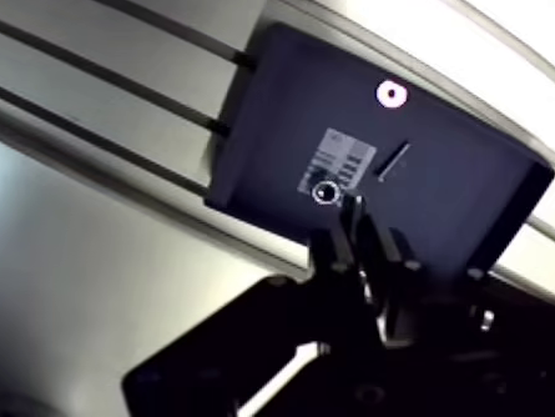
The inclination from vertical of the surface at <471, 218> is 88°.
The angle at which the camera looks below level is 63°.
